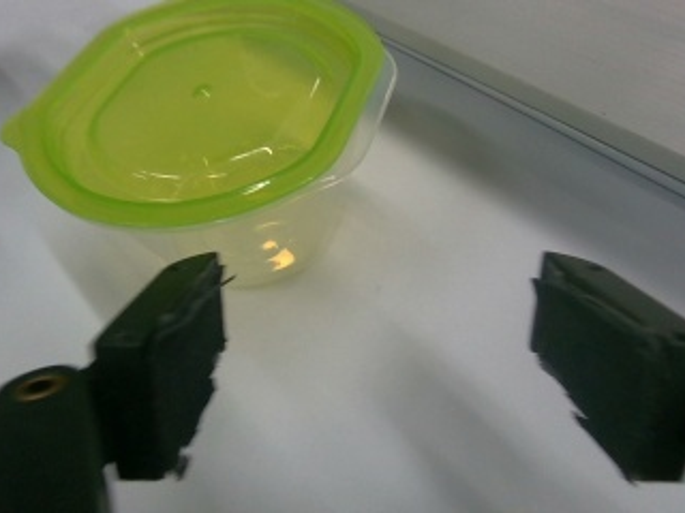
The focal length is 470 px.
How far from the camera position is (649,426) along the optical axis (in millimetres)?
68

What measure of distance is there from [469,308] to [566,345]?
71 millimetres

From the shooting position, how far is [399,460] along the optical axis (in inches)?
5.29

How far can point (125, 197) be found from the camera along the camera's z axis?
0.124m

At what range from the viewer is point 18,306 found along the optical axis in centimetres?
17.9

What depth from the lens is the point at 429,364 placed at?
0.148m

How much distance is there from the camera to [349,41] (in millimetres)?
142

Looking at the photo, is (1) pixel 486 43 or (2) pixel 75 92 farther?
(1) pixel 486 43

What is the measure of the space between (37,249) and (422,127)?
17.2cm

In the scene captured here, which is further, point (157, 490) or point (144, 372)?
point (157, 490)

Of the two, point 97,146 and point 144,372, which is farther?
point 97,146

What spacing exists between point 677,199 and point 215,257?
164 millimetres

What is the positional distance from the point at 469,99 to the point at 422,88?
23mm

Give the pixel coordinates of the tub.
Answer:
(208, 137)

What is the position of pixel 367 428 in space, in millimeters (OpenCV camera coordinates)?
(7, 52, 140)

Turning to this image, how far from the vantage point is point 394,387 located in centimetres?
14.5

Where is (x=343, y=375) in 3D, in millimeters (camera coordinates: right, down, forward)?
(0, 38, 150)

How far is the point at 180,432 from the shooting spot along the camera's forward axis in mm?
75
